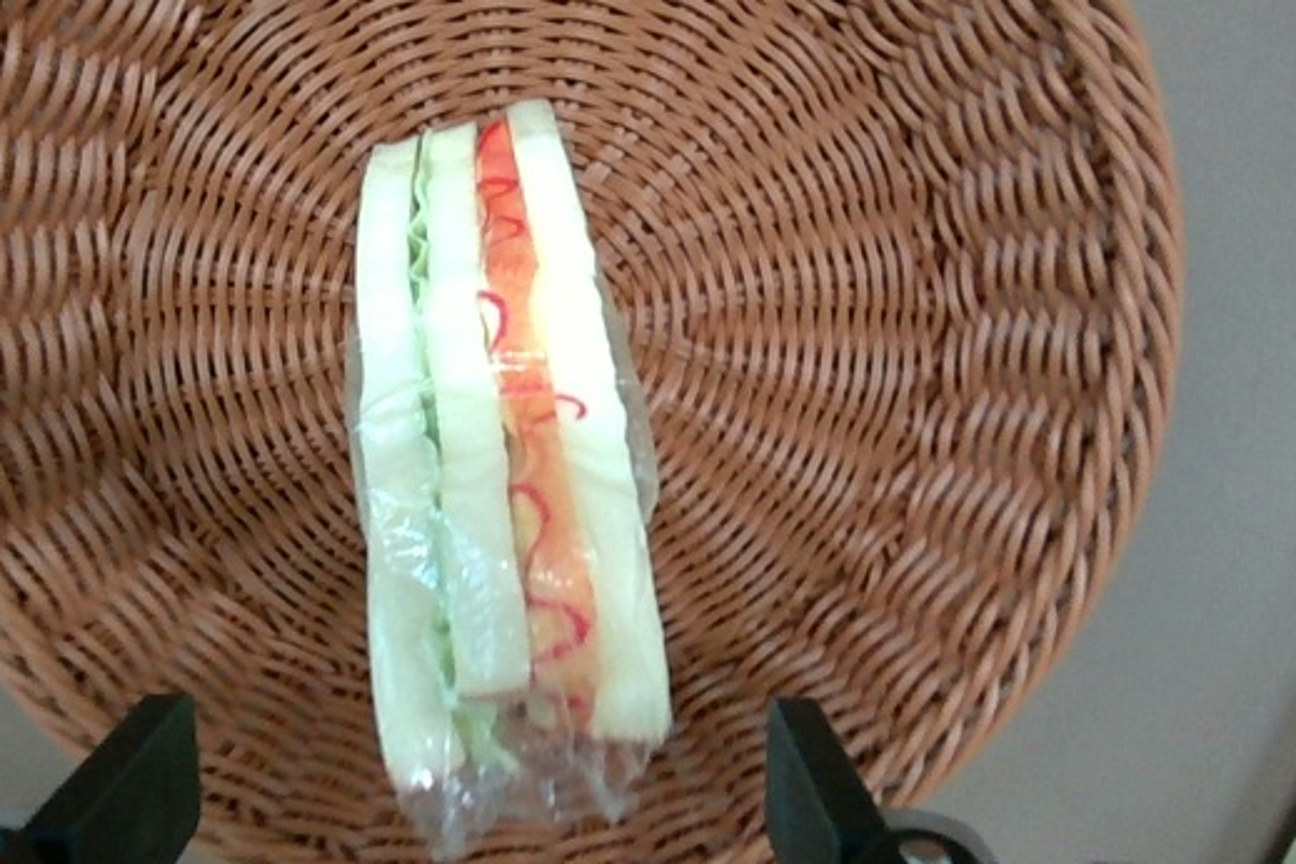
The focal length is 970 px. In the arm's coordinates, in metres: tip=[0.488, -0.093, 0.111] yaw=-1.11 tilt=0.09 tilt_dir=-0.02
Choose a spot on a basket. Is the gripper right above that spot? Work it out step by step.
Basket: at (822, 28)
Where the gripper would land: (489, 715)
Gap right in the image ≈ 0.086 m
Gap up in the image ≈ 0.140 m
Image right, in the arm's axes = (cos(yaw), sin(yaw)) = (cos(-1.11), sin(-1.11)) = (0.445, -0.896)
Image up, in the arm's axes = (-sin(yaw), cos(yaw)) = (0.896, 0.445)
Move = gap right × image right + gap up × image up = 0.086 × (0.445, -0.896) + 0.140 × (0.896, 0.445) = (0.164, -0.015) m
New position = tip + move = (0.488, -0.093) + (0.164, -0.015) = (0.652, -0.108) m
Length of the move = √(0.164² + (-0.015)²) = 0.165 m
Lined up (within 0.02 m)? 0.165 ≥ 0.02, so no
